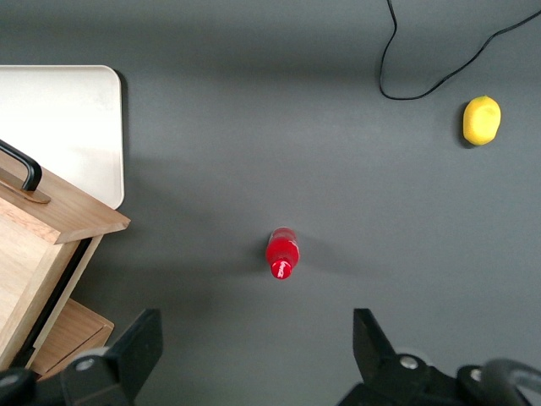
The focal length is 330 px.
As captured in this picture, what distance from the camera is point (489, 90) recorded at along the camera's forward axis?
1.888 feet

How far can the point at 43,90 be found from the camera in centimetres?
60.0

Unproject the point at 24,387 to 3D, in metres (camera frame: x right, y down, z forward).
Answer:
(-0.072, 0.053, 0.092)

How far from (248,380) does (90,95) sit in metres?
0.625

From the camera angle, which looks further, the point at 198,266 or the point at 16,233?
the point at 198,266

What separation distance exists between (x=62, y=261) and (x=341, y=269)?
1.468 ft

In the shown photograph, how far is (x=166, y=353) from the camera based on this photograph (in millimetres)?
643

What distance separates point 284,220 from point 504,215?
0.406 m

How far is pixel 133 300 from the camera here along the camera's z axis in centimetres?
63.4

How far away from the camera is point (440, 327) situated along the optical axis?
0.621 metres

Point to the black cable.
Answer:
(433, 89)

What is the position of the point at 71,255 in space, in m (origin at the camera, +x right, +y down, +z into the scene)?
(-0.236, 0.061, 0.375)

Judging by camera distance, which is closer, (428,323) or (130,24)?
(130,24)

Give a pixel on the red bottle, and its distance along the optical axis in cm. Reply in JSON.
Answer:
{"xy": [281, 252], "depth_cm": 46.3}

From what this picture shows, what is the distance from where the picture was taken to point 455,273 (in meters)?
0.609

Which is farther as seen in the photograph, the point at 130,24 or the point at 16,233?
the point at 130,24

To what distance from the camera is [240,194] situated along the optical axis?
0.607 m

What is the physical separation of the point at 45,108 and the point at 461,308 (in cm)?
87.1

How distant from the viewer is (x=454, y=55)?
1.875 ft
